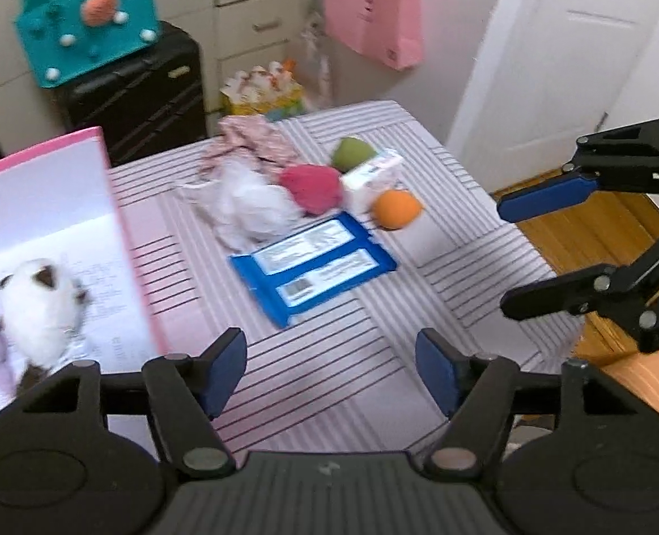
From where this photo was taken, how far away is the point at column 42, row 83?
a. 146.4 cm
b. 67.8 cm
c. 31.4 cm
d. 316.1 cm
b.
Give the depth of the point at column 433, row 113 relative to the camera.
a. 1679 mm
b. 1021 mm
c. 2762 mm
b.
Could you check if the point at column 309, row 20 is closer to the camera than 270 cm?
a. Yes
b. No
a.
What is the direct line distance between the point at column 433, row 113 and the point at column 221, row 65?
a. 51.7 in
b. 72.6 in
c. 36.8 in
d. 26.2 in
d.
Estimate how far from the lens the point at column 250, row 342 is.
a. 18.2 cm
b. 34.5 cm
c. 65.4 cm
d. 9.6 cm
b.
